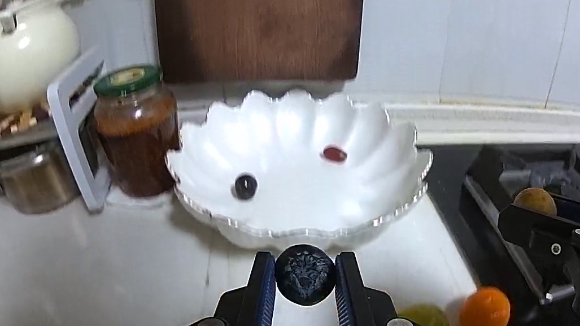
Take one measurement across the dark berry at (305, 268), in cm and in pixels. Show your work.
Real size ~ 2.2 cm
Edges: (305, 244), (305, 306)
Apparent size = 306 - 244 = 62 px
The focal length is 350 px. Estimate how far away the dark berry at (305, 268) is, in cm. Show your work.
Depth = focal length * real size / apparent size = 350 * 2.2 / 62 = 12.4 cm
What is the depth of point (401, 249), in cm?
34.2
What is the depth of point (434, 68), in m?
0.499
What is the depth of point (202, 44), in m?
0.417
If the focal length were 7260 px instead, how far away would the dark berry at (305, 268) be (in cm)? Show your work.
Depth = focal length * real size / apparent size = 7260 * 2.2 / 62 = 257.6 cm
